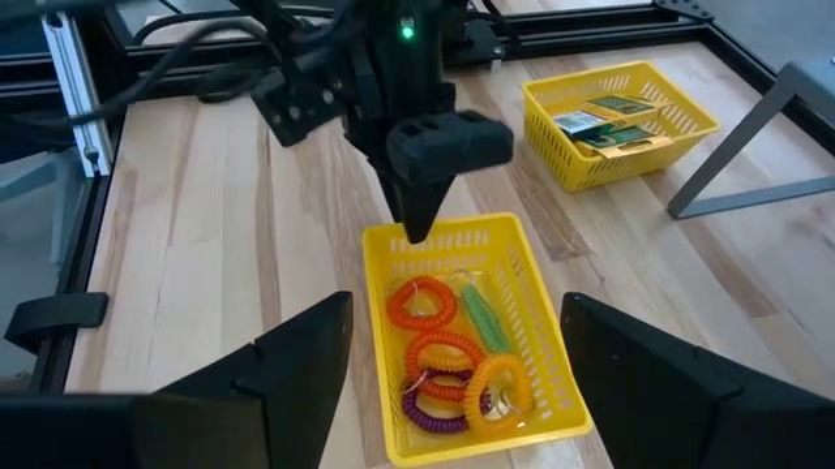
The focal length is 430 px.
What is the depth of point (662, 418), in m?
0.069
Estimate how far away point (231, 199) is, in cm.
37.8
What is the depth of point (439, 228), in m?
0.302
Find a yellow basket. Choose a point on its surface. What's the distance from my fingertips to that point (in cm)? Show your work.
Where the fingertips would meet: pixel (460, 308), depth ≈ 10.9 cm
Yellow basket: pixel (633, 78), depth ≈ 44.2 cm
Ahead = object depth - fingertip depth = 44.2 - 10.9 = 33.3 cm
Right of the fingertips ≈ 21.5 cm
Down from the fingertips ≈ -18.5 cm
Total distance = sqrt(ahead^2 + right^2 + down^2) = sqrt(33.3^2 + 21.5^2 + (-18.5)^2) = 43.7 cm
